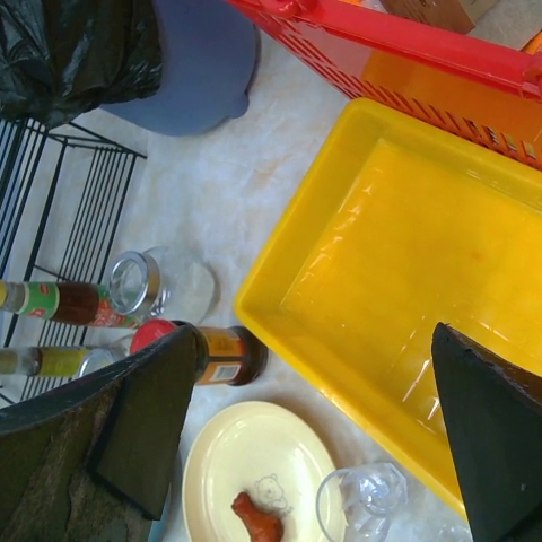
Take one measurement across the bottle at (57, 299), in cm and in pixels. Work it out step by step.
Actual size: about 4.3 cm
Edges: (56, 321), (58, 282)
Apparent size = sqrt((58 - 56)^2 + (321 - 282)^2) = 39 px
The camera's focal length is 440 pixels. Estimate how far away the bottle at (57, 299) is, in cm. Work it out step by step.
Distance = focal length * actual size / apparent size = 440 * 4.3 / 39 = 48.5 cm
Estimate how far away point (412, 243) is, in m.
0.432
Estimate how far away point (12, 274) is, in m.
0.763
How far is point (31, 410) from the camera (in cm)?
7.9
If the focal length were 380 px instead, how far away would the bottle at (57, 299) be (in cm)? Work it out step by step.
Distance = focal length * actual size / apparent size = 380 * 4.3 / 39 = 41.9 cm
